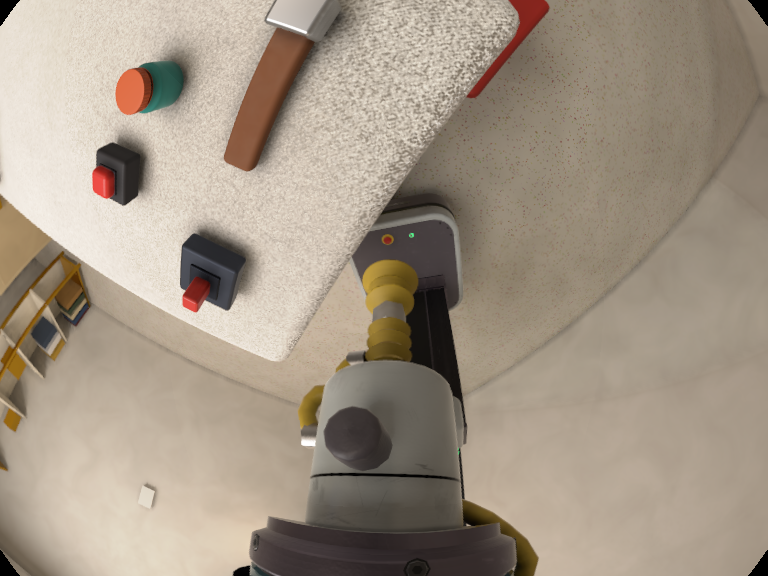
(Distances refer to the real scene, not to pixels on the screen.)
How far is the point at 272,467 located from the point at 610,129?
353.9cm

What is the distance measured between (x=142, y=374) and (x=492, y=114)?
3.369m

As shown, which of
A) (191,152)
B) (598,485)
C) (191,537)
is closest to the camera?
(191,152)

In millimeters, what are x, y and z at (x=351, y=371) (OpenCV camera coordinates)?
(-9, 22, 71)

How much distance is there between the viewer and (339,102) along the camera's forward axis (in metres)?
0.329

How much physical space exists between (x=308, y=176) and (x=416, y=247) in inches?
30.47

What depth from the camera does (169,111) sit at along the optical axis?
306mm

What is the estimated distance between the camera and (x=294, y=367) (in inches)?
88.62

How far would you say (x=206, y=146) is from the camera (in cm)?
35.8

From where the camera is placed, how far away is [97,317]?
185.9 cm

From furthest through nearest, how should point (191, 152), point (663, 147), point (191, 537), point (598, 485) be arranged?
point (191, 537), point (598, 485), point (663, 147), point (191, 152)

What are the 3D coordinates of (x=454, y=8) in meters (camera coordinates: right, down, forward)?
(0.093, -0.368, 0.228)

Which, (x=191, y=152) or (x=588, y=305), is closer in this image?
(x=191, y=152)

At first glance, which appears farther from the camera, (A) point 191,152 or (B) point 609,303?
(B) point 609,303

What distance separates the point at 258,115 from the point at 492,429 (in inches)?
97.89

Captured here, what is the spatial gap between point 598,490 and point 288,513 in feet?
8.226

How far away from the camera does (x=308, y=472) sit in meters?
2.298

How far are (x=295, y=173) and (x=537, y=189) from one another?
1.215m

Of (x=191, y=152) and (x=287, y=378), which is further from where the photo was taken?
(x=287, y=378)

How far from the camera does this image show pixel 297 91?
1.033 feet

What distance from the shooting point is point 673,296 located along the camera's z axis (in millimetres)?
1082

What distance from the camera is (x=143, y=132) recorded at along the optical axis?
32.0 cm

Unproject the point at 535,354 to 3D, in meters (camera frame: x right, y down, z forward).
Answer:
(1.232, 0.541, 2.005)
